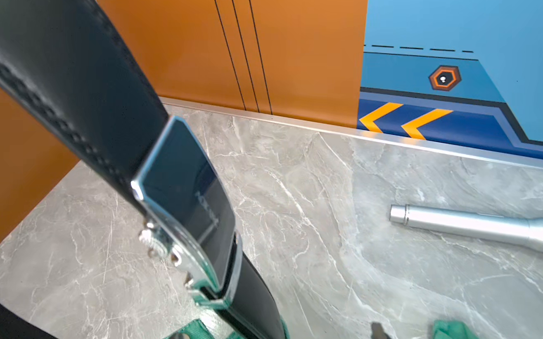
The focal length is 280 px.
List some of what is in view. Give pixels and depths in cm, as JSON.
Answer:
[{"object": "silver buckle", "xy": [187, 200], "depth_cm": 10.2}]

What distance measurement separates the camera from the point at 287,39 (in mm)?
531

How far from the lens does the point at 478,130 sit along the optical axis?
0.498 meters

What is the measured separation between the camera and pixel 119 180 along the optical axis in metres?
0.083

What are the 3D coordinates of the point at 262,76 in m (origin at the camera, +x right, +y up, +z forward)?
(-0.019, 0.184, 0.612)

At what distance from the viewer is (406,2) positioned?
41.4cm

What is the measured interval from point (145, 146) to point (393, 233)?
1.373 ft

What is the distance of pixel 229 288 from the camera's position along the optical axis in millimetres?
130

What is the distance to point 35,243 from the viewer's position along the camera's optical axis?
535mm

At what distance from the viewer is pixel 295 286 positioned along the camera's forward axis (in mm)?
400

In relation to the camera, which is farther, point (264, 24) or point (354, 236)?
point (264, 24)

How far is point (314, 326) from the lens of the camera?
363 millimetres

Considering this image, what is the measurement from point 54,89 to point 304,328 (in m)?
0.377

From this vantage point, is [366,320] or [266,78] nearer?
[366,320]

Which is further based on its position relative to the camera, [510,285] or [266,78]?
[266,78]

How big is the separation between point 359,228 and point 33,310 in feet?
1.783

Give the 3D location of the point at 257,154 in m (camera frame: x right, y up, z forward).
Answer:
(-0.030, 0.028, 0.581)

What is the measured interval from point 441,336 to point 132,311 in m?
0.430
